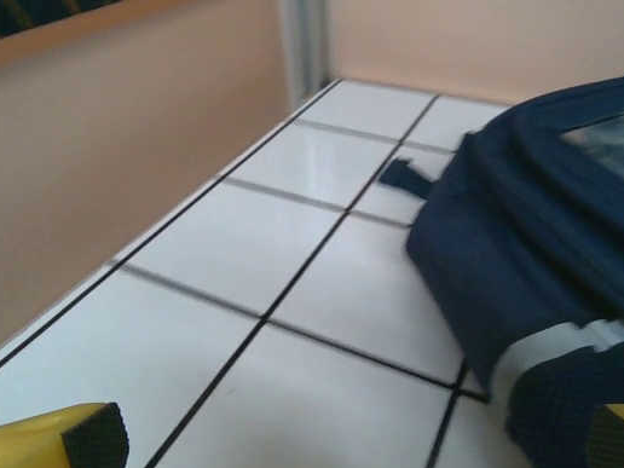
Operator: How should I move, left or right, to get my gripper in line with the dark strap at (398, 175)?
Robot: Confirmed: right.
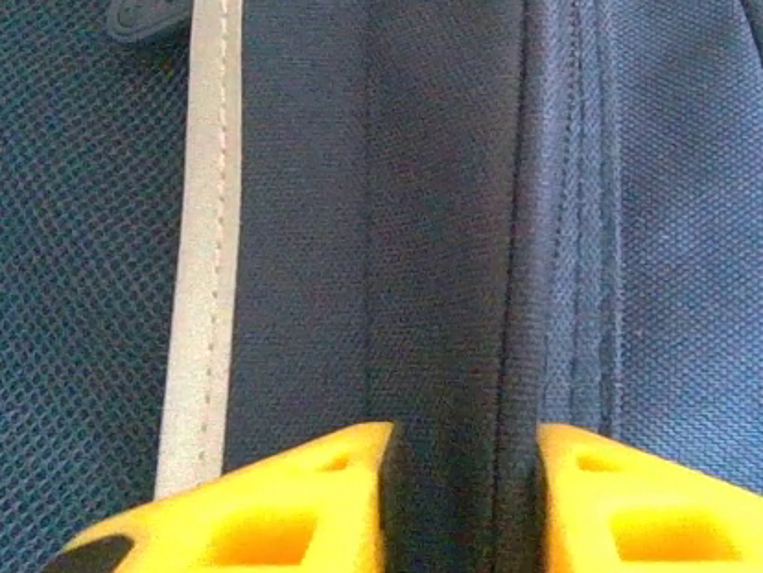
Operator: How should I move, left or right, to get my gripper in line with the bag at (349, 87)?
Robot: Confirmed: left.
